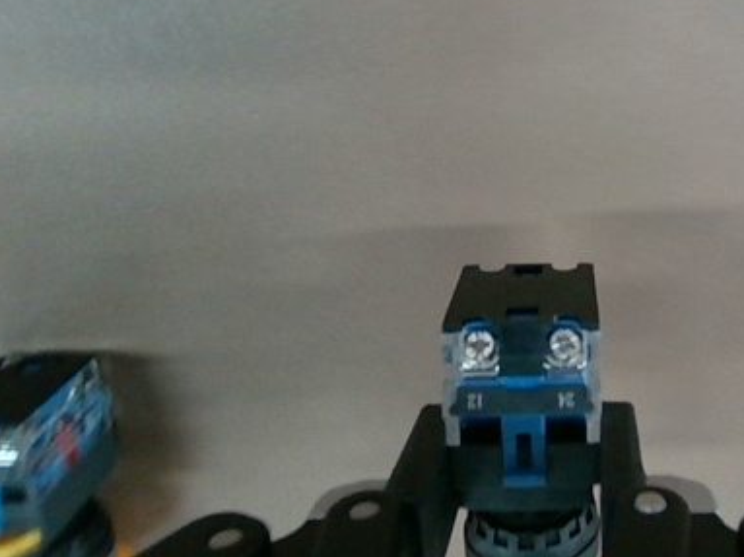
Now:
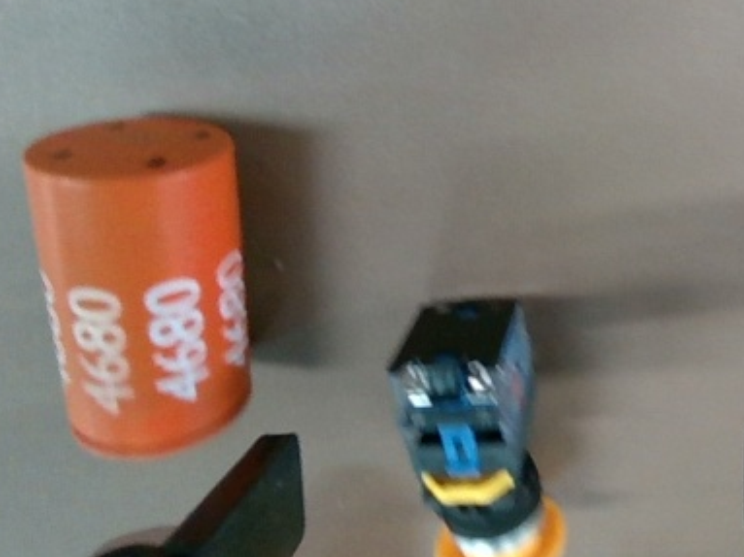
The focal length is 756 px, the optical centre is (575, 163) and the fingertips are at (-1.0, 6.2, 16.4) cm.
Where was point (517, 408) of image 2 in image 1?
[60, 466]
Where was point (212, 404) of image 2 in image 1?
out of view
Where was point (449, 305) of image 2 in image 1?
[21, 358]
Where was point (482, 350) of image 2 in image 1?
[15, 408]
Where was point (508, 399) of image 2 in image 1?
[42, 458]
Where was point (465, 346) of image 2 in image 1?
out of view
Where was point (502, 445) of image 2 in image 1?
[26, 505]
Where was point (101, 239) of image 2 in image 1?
out of view
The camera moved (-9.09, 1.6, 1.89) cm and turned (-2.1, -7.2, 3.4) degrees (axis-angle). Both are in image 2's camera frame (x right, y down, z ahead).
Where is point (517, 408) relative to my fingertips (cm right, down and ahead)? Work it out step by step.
Same point in image 1: (60, 466)
Lens distortion: small
Corrected for the turn = (60, 466) rotated by (2.1, 7.2, -3.4) degrees = (210, 439)
Parallax in x = 210 - 517 = -307 px
Pixels from centre = 210 - 575 = -365 px
Depth = (focal length * move right - pixels from centre * move ahead) / parallax = (756 * (-9.09) - (-365) * 1.89) / (-307) = (-6872.04 - (-689.85)) / (-307) = -6182.19 / (-307) = 20.1 cm
Right of the camera = (x - centre x) * depth / focal length = (517 - 575) * 20.1 / 756 = -1.5 cm
Down from the camera = (y - centre y) * depth / focal length = (408 - 163) * 20.1 / 756 = 6.5 cm
Offset = (right, down, depth) - fingertips = (-1.5, 6.5, 20.1) - (-1.0, 6.2, 16.4) = (-0.5, 0.3, 3.7) cm
Between the fingers? no
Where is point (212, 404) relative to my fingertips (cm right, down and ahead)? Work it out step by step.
Same point in image 1: out of view, so can't triangulate
Estimated depth ~ 20.0 cm
Right of the camera ~ -9.7 cm
Down from the camera ~ 6.5 cm
Offset = (right, down, depth) - fingertips = (-9.7, 6.5, 20.0) - (-1.0, 6.2, 16.4) = (-8.7, 0.3, 3.6) cm
Between the fingers? no
